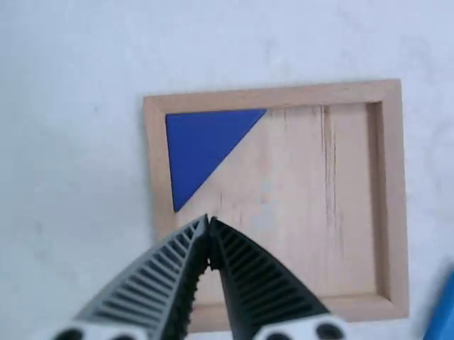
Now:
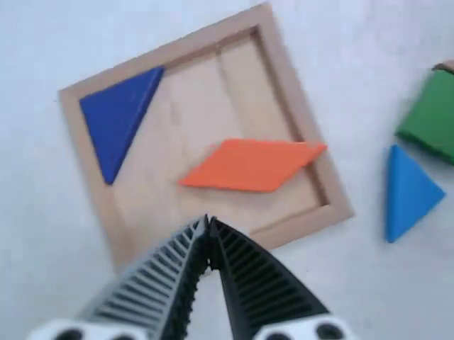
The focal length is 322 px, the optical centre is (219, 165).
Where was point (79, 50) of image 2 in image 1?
[178, 57]
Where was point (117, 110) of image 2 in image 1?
[205, 139]
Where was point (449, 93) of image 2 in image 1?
out of view
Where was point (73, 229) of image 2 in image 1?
[122, 240]
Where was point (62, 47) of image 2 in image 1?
[159, 48]
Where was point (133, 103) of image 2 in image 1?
[224, 137]
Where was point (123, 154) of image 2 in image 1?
[199, 185]
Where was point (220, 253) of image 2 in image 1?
on the gripper
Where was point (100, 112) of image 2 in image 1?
[186, 136]
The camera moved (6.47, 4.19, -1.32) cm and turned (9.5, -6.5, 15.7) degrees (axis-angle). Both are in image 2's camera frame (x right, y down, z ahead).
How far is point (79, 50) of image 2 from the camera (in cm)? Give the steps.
In image 1: (178, 57)
Lens distortion: small
With the camera's turn undone = (178, 57) rotated by (-9.5, 6.5, -15.7) degrees = (196, 123)
Shift in x = 196 − 79 = 117 px
Pixels from centre = 196 − 219 = -23 px
Depth = (focal length × move right − pixels from centre × move ahead) / shift = (322 × 6.47 − (-23) × (-1.32)) / 117 = (2083.34 − 30.36) / 117 = 2052.98 / 117 = 17.5 cm
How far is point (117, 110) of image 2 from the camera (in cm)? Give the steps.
In image 1: (205, 139)
Lens distortion: small
With the camera's turn undone = (205, 139) rotated by (-9.5, 6.5, -15.7) degrees = (242, 192)
Shift in x = 242 − 117 = 125 px
Pixels from centre = 242 − 219 = 23 px
Depth = (focal length × move right − pixels from centre × move ahead) / shift = (322 × 6.47 − 23 × (-1.32)) / 125 = (2083.34 − (-30.36)) / 125 = 2113.7 / 125 = 16.9 cm
